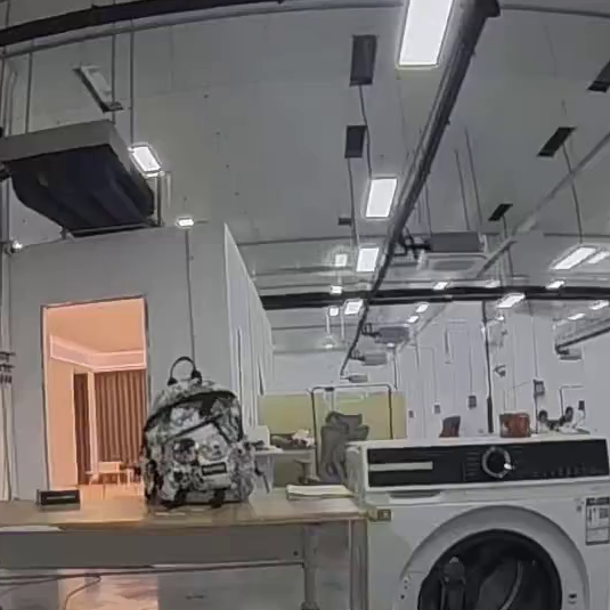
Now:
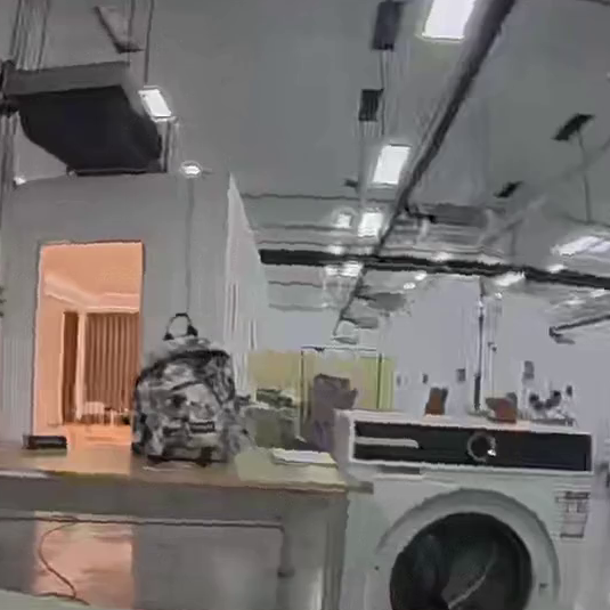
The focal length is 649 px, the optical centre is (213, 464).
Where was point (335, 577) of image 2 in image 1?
[362, 608]
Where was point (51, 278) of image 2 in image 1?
[57, 341]
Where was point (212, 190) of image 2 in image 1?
[208, 241]
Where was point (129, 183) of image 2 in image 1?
[125, 240]
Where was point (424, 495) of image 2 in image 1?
[444, 517]
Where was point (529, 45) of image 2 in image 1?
[504, 63]
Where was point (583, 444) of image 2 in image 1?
[598, 449]
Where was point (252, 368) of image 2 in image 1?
[263, 414]
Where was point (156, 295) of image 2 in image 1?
[162, 349]
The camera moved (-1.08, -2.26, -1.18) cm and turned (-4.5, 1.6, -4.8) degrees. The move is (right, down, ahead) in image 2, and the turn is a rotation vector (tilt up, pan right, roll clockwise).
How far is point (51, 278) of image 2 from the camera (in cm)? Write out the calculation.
In image 1: (57, 341)
Lens distortion: too large to triangulate
Depth ≈ 687.3 cm
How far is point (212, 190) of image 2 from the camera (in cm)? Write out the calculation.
In image 1: (208, 241)
Lens distortion: too large to triangulate
Depth ≈ 624.1 cm
